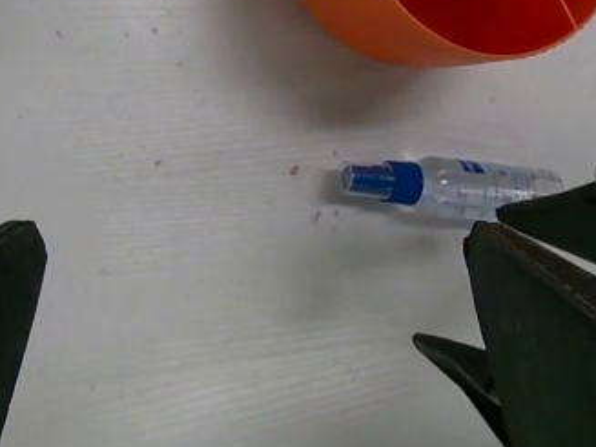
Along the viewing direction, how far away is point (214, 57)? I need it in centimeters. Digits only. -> 34.1
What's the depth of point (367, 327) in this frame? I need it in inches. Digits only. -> 15.4
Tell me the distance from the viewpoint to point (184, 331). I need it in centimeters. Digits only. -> 35.2
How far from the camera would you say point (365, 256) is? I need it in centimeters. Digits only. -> 38.6
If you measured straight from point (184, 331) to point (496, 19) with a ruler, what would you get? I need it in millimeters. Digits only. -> 209
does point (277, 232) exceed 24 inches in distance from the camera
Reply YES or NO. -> NO
